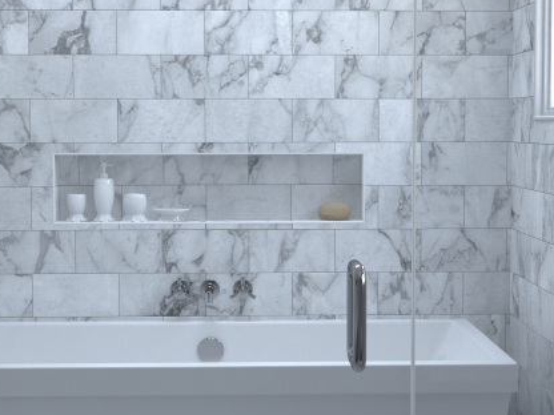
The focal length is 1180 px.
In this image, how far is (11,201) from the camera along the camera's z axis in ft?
20.1

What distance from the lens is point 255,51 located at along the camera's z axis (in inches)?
254

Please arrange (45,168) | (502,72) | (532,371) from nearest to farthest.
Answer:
(532,371) → (45,168) → (502,72)

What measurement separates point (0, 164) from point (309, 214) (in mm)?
1643

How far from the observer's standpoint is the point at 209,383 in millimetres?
5053

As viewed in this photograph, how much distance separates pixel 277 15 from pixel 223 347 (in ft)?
6.29

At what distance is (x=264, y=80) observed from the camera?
252 inches

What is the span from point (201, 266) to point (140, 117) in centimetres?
90

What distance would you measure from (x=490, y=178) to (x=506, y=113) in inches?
16.0

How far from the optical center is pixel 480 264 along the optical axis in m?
6.21

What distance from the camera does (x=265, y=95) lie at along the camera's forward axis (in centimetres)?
636

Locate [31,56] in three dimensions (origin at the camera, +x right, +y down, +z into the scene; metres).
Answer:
(-1.33, -0.82, 6.39)

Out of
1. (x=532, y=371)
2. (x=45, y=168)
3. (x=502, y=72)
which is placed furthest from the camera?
(x=502, y=72)

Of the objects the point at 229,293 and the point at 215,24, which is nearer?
the point at 229,293

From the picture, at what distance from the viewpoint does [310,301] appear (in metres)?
5.99

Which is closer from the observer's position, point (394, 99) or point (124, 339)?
point (124, 339)

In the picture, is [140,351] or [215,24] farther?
[215,24]

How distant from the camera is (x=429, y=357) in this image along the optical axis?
5.95 metres

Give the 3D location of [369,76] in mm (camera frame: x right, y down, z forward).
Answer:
(507, -718, 6460)

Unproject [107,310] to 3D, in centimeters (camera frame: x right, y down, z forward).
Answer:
(-85, 52, 591)

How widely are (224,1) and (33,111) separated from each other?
1.21 m

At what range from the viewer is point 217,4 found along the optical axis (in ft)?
21.4

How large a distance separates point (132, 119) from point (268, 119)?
0.72m
